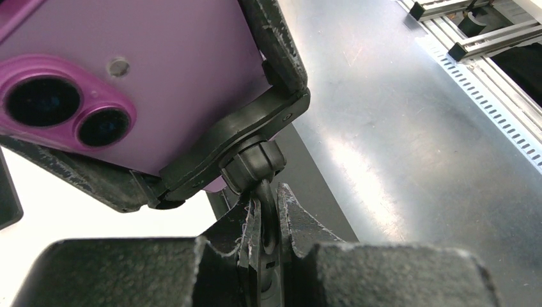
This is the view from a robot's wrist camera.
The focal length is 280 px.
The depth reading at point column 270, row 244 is 10.5 centimetres.
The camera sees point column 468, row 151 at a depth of 43.2 centimetres.
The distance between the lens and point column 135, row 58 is 7.8 centimetres.
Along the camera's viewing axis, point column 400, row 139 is 42.2 centimetres out.
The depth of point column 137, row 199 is 10.9 centimetres.
